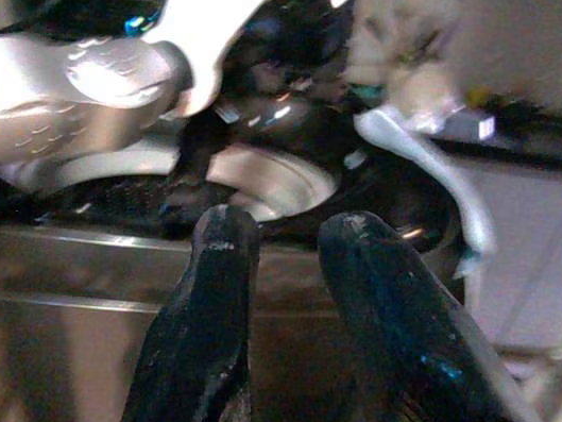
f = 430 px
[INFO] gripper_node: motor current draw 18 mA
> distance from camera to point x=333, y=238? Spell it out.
Ten centimetres
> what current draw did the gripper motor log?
The log shows a motor current draw of 18 mA.
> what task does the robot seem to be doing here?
It's hard to be sure, but it looks like it's moving its gripper near a cluttered counter or stovetop.
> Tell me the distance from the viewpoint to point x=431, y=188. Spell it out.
Forty-three centimetres
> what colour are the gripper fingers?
Black
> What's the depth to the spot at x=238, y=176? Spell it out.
Eighty-one centimetres
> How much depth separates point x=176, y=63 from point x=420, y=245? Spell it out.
Ten centimetres
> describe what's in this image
A blurry wrist-camera view of two dark gripper fingers in front of a cluttered surface with dark round items and a metallic front edge, with part of a white and grey robot arm at upper left.
